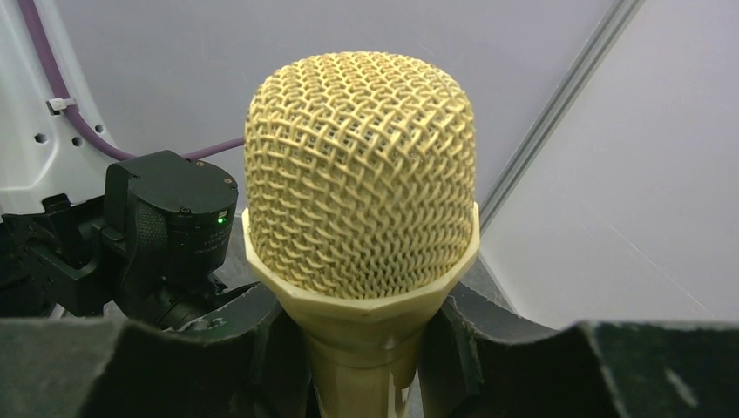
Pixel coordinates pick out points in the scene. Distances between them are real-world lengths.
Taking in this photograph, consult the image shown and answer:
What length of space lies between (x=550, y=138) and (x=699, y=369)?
2.667 feet

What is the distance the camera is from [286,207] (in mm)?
66

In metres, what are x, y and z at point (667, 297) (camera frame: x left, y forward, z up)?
(-0.422, 0.526, -0.123)

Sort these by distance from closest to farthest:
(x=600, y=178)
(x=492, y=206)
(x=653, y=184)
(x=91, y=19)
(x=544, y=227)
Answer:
(x=91, y=19) < (x=653, y=184) < (x=600, y=178) < (x=544, y=227) < (x=492, y=206)

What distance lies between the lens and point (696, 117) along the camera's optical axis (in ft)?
1.734

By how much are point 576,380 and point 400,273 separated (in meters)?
0.037

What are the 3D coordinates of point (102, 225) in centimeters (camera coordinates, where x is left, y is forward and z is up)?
(15.8, 22.3, -0.9)

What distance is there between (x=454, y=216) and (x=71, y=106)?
0.853 ft

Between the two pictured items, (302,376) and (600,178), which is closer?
(302,376)

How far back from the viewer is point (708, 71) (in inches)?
20.68

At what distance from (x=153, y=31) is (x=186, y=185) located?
45.4 cm

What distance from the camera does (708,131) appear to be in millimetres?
513

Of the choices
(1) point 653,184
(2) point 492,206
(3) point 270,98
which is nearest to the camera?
(3) point 270,98

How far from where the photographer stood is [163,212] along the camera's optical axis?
0.184 m

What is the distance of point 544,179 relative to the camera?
2.470ft

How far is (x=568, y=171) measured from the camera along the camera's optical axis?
0.703m

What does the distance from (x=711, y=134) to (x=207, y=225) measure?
645 millimetres

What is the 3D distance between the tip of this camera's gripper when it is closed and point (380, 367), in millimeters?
64

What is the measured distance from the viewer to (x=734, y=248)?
470 mm

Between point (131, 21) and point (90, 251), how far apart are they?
431 millimetres

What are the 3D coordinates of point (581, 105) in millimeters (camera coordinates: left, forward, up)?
(-399, 697, 195)

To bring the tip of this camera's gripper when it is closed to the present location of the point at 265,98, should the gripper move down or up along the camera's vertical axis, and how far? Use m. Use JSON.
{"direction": "up", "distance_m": 0.037}

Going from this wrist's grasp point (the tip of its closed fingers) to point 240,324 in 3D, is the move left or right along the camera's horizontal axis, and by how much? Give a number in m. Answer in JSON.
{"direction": "left", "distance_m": 0.023}

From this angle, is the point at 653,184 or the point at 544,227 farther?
the point at 544,227

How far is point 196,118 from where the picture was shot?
24.20 inches

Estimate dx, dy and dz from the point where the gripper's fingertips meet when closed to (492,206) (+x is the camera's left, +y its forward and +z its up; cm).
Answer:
(-28.7, 70.9, 2.5)
